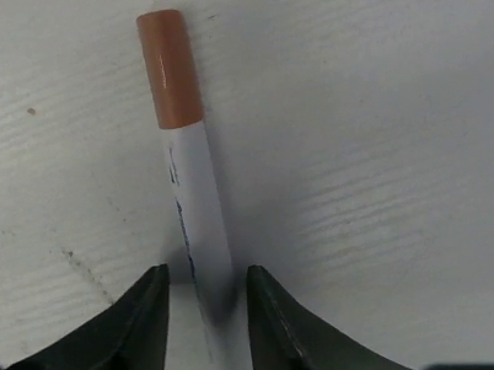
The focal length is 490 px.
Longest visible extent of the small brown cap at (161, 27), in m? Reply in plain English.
Measured along its longest side, the small brown cap at (161, 27) is about 0.030 metres.
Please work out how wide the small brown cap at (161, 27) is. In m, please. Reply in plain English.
A grasp on the small brown cap at (161, 27) requires a jaw opening of about 0.012 metres.
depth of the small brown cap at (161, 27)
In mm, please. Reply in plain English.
Seen from the camera, the small brown cap at (161, 27) lies at a depth of 126 millimetres.
